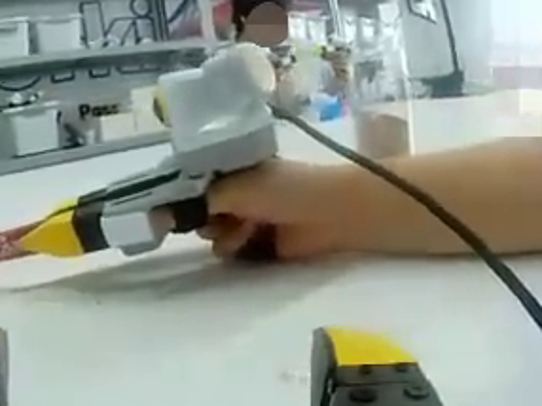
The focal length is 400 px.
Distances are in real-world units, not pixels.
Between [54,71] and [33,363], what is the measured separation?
2.579 metres

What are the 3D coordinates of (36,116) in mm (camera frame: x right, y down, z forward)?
(-1234, -444, 1831)

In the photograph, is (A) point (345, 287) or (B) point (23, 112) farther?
(B) point (23, 112)

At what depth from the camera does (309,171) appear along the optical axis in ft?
0.853

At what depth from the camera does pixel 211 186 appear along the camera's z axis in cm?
25.1

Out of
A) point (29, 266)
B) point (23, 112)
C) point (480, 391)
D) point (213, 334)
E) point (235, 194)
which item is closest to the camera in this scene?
point (480, 391)

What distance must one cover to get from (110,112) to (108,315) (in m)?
2.640

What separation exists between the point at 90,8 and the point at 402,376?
298.7cm

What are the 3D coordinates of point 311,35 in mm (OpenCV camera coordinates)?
(408, -1446, 3314)

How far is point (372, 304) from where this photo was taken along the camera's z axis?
220mm

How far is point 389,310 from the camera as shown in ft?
0.696

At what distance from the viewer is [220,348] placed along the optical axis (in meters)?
0.194

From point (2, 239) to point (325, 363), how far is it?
0.240m

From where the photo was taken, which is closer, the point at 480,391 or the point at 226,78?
the point at 480,391

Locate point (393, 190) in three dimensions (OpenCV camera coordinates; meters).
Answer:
(0.082, -0.006, 0.260)

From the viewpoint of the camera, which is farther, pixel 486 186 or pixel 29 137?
pixel 29 137

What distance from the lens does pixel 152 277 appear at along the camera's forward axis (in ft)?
0.921

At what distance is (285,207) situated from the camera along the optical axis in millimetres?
258

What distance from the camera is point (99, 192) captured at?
259 millimetres

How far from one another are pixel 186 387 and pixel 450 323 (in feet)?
0.435

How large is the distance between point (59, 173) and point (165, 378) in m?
0.830

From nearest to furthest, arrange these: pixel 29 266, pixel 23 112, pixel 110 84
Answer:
pixel 29 266, pixel 23 112, pixel 110 84

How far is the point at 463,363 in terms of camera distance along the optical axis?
157 millimetres
